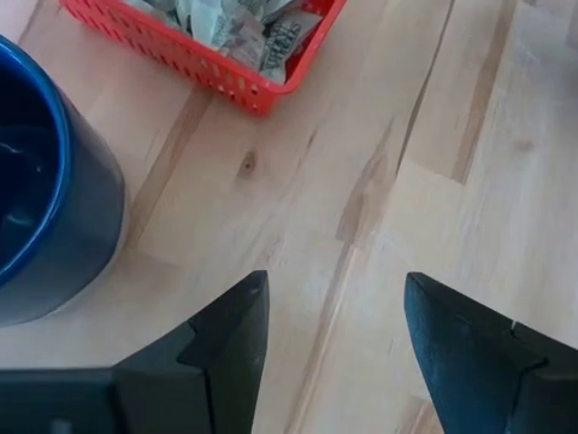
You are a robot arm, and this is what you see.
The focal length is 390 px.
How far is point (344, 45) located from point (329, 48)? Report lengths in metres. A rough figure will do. 0.01
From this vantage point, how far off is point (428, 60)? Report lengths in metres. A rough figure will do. 0.25
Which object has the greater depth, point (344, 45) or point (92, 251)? point (344, 45)
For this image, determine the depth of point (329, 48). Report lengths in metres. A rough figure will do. 0.25
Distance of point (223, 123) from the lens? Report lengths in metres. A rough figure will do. 0.23
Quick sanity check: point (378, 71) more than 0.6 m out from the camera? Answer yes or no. no
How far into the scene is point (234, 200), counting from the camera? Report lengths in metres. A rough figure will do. 0.22
